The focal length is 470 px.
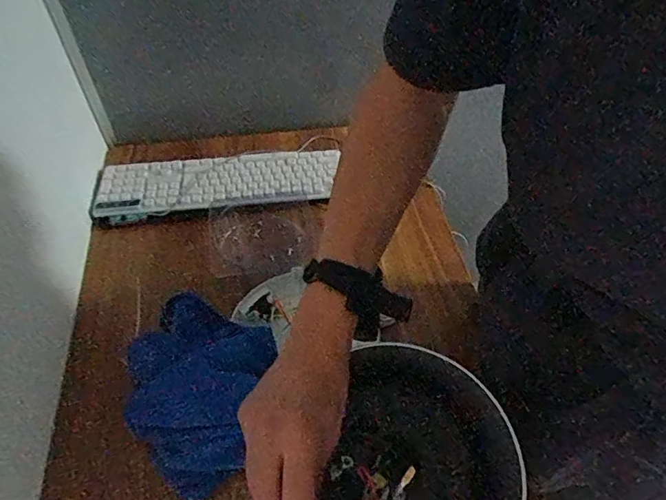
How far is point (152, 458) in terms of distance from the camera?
0.57 m

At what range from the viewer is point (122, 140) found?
3.250ft

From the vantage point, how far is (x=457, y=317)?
434 mm

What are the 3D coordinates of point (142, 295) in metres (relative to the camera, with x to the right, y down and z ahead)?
(-0.286, 0.068, 0.707)

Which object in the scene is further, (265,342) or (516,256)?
(265,342)

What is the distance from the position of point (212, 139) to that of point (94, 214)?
0.888 feet

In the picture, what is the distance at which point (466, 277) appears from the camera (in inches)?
16.89

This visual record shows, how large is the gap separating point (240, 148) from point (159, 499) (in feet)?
2.22

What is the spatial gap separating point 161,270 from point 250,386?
25.2 cm

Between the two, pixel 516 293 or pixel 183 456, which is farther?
pixel 183 456

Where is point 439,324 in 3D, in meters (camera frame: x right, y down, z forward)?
(0.099, 0.069, 0.437)

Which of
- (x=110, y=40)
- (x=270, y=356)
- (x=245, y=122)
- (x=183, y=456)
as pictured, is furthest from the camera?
(x=245, y=122)

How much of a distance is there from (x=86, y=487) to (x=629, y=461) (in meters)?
0.55

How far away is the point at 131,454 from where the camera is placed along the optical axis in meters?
0.56

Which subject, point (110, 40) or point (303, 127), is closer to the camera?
point (110, 40)

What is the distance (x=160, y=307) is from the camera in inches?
26.90

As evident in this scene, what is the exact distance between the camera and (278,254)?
2.501 ft

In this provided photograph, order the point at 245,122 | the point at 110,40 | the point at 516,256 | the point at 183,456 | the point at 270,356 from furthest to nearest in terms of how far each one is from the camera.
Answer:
1. the point at 245,122
2. the point at 110,40
3. the point at 270,356
4. the point at 183,456
5. the point at 516,256

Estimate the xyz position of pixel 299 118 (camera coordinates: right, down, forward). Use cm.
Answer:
(-6.8, -26.8, 96.1)

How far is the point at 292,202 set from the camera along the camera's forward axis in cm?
83.0

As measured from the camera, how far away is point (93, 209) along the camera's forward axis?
822 mm

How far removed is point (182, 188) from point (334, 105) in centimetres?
35.5

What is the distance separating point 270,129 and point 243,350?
0.51 m
